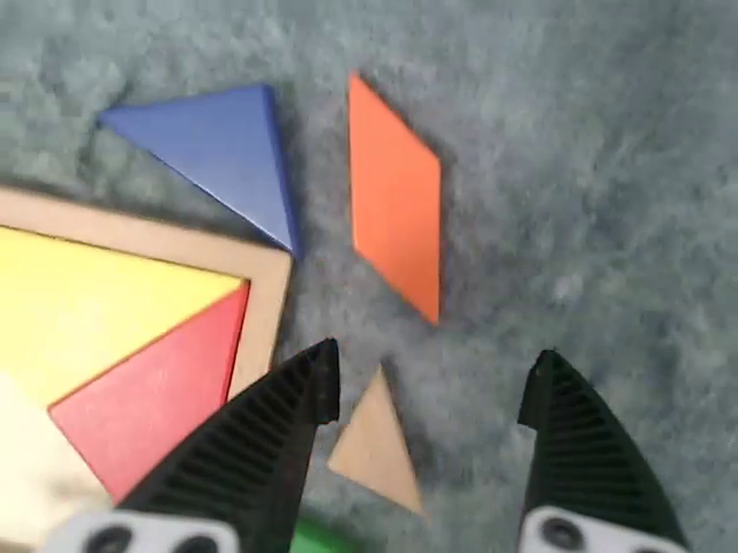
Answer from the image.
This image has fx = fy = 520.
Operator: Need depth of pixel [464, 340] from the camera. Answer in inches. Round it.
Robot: 6 in
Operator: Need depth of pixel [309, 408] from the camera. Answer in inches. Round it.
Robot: 4 in
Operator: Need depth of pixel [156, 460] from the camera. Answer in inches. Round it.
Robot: 6 in
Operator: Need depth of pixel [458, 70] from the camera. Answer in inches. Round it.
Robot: 6 in
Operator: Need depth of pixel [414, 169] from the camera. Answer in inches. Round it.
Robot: 6 in
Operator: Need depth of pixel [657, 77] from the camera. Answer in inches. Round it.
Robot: 6 in
